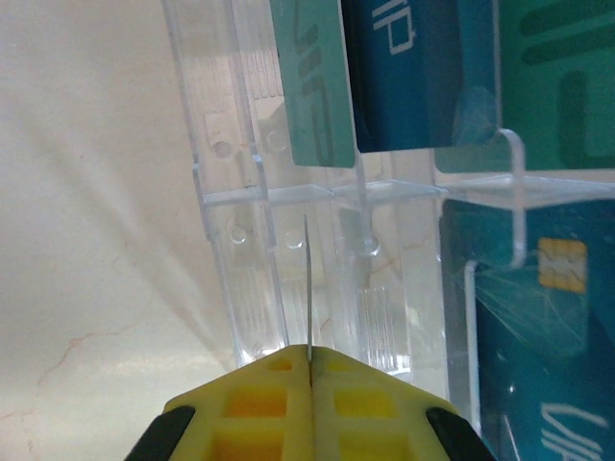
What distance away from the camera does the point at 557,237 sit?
0.076 metres

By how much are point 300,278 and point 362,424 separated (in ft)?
0.365

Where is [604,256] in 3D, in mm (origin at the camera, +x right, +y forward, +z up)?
(57, 71, -5)

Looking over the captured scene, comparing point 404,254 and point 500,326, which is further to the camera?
point 404,254

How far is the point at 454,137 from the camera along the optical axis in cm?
7.8

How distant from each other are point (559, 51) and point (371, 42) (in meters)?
0.037

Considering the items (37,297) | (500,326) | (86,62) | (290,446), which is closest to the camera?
(290,446)

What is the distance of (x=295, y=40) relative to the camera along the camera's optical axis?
0.349 feet

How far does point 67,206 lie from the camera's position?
0.524ft

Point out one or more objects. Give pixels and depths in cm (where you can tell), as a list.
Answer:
- thin credit card (307, 279): 17.0 cm
- clear card rack (317, 202)

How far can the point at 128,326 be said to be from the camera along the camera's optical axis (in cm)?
17.3

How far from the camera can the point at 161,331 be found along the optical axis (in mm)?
175

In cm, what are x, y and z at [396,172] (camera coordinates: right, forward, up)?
(3.8, 15.9, 2.5)

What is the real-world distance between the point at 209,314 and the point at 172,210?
5.0cm

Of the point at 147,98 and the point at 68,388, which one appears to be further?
the point at 68,388

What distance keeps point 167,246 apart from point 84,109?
0.064 metres

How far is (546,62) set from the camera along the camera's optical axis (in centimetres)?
6.8

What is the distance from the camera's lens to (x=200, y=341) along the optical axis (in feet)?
0.578
